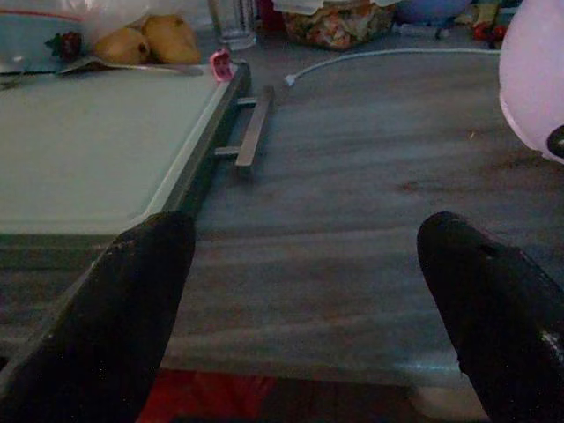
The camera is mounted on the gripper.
**Give me the depth of the spot at (401, 218). Give it in centimetres. Number only.**
19.9

**Range to the spot at (437, 40) in centimetres? Number only.**
43.3

**The spot at (234, 278) or the spot at (384, 113), farther from camera?**
spot at (384, 113)

**Estimate the camera's range to the spot at (259, 302). Give it in centimetres. Number only.**
16.7

**Okay, the spot at (393, 173) versus the spot at (210, 103): which one's closer to the camera?**
spot at (393, 173)

**Say how far the spot at (393, 173) is from the spot at (210, 103). Give it in centimetres. Number only.**
15.8

